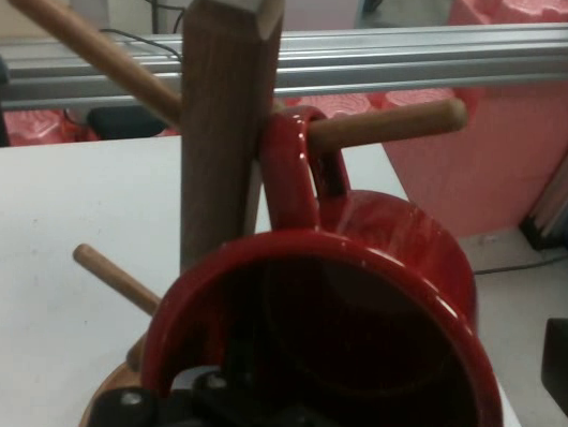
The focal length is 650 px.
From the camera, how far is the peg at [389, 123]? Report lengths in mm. about 178 mm
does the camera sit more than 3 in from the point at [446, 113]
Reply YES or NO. YES
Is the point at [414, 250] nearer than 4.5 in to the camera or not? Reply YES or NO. NO
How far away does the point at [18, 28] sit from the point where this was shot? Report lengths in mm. about 787 mm
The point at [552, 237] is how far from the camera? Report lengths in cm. about 133.1 cm
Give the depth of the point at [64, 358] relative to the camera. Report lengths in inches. about 17.7 in
